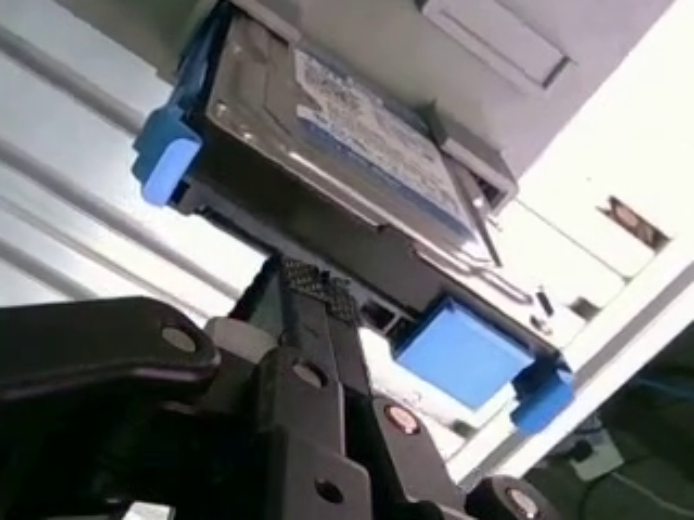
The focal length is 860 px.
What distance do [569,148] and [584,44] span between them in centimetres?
4.4

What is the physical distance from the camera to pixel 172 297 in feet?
1.229

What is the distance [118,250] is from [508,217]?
163 millimetres

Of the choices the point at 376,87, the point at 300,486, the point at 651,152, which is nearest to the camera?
the point at 300,486

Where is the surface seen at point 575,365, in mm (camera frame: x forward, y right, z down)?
(399, 102, 48)

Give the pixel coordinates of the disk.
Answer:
(335, 113)

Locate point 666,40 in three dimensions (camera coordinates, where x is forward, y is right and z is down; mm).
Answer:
(340, 116, -79)

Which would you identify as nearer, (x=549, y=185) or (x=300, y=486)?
(x=300, y=486)

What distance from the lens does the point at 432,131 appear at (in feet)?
1.048

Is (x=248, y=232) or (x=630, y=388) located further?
(x=630, y=388)

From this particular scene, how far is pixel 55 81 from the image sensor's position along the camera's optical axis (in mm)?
329

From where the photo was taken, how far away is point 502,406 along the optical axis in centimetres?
40.6

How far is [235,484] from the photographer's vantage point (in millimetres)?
99

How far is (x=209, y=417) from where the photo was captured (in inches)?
4.26

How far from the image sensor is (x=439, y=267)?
200 millimetres

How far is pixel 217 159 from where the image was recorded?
7.24 inches

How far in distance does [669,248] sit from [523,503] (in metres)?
0.287

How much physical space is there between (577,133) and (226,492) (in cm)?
28.3
